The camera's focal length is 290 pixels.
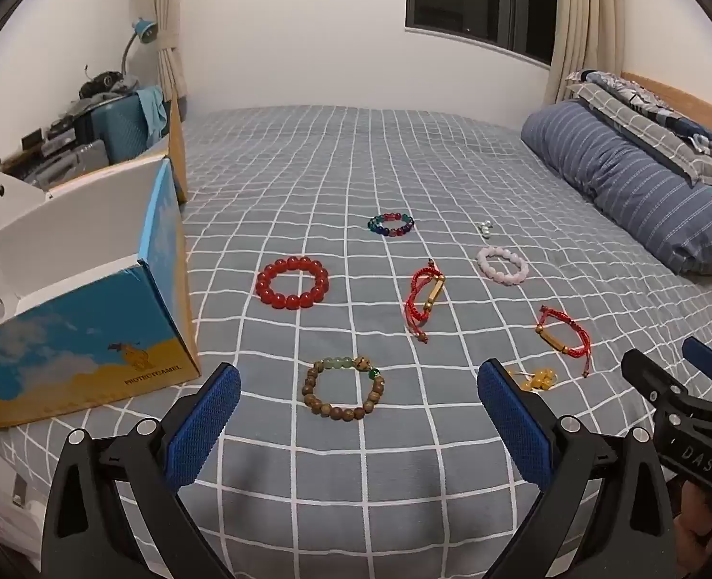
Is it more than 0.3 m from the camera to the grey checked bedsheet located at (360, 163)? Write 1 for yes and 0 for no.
1
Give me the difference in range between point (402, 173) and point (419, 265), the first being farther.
0.288 m.
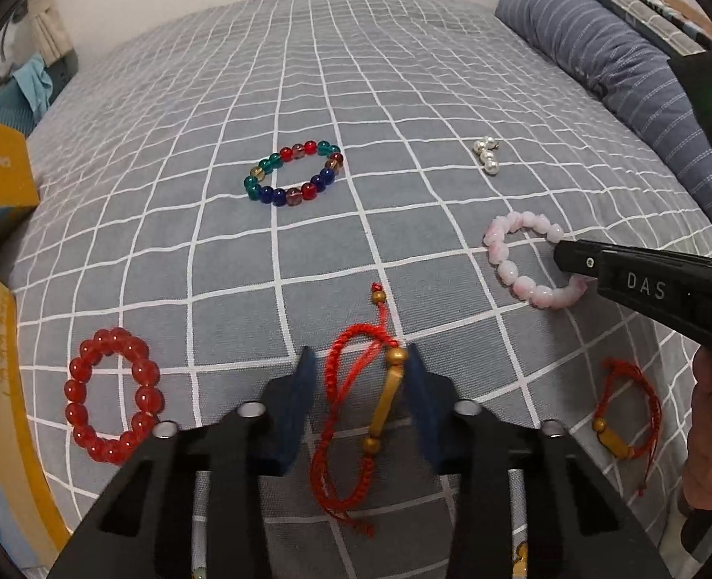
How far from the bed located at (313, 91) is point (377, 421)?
0.303 m.
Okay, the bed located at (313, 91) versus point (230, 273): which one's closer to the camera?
Point (230, 273).
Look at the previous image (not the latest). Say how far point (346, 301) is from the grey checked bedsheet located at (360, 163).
0.474 m.
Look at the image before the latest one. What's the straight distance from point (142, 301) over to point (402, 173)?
0.585 m.
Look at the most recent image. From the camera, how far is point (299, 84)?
0.265 m.
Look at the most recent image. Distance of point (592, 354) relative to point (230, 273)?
0.201 m.
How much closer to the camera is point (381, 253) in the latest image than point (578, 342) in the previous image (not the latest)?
0.096 m.
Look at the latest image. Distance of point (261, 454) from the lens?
0.066 m.
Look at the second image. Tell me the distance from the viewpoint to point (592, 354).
0.121 m.
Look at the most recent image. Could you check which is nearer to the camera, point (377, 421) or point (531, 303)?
Point (377, 421).
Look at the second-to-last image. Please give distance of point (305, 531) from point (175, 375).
0.147 m.
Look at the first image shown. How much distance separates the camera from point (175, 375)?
0.189 m.
